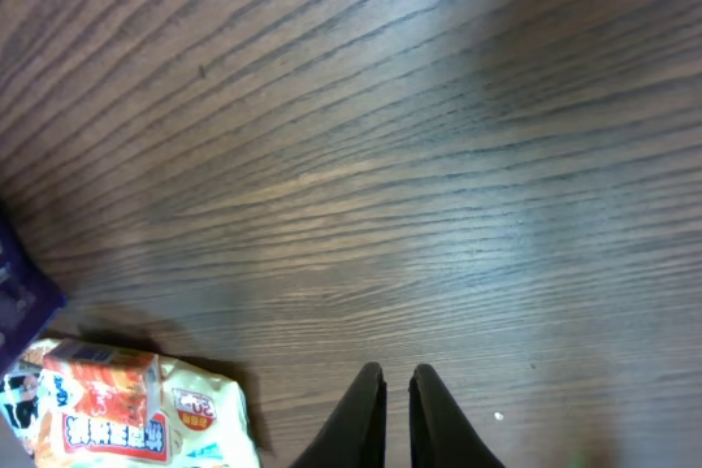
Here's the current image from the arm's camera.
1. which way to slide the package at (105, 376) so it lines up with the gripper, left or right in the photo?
right
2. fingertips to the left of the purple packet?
no
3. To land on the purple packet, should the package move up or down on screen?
up
